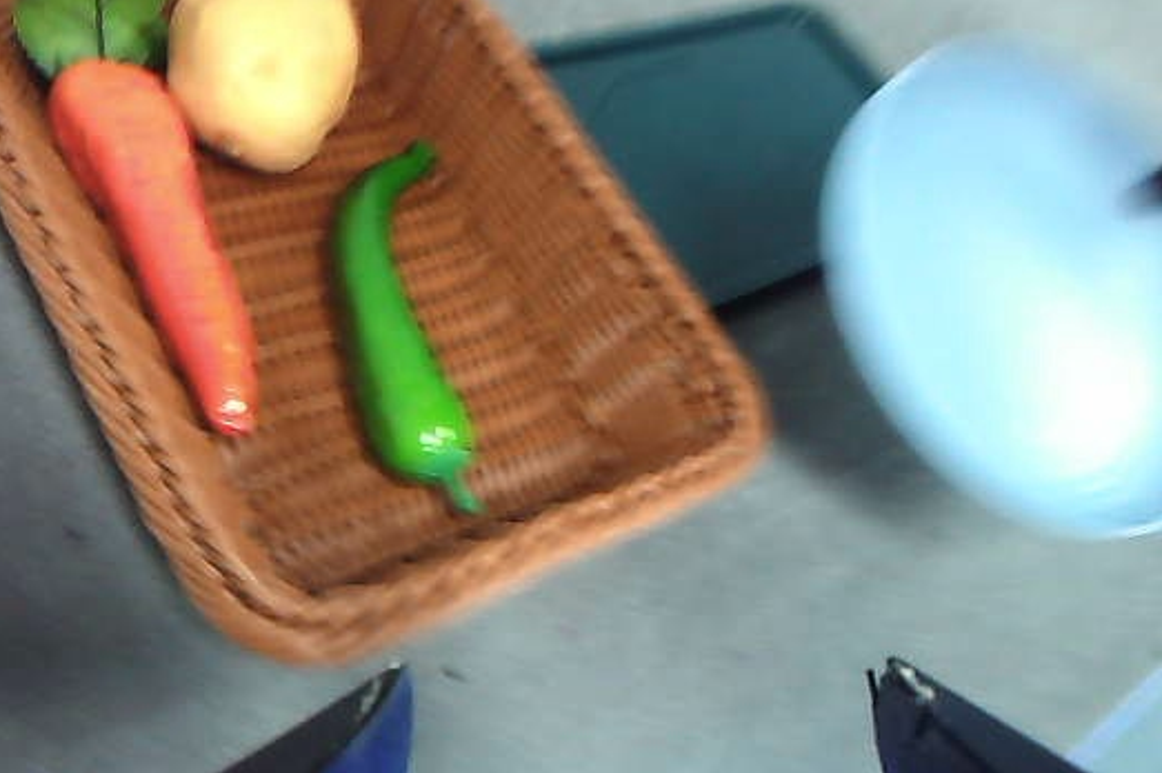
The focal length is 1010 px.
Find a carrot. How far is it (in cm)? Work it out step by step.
Position in the image: (152, 181)
Endpoints: (87, 61), (257, 401)
Size in pixels = √((257 − 87)² + (401 − 61)²) = 380 px
Physical size ≈ 12.8 cm
Distance from the camera = focal length × physical size ÷ size in pixels = 1010 × 12.8 ÷ 380 = 34.0 cm
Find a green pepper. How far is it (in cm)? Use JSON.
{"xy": [396, 332], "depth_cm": 34.0}
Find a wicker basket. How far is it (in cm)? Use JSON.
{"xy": [654, 336], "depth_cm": 36.7}
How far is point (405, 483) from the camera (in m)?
0.346
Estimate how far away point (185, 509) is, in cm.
26.5
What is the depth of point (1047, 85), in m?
0.408
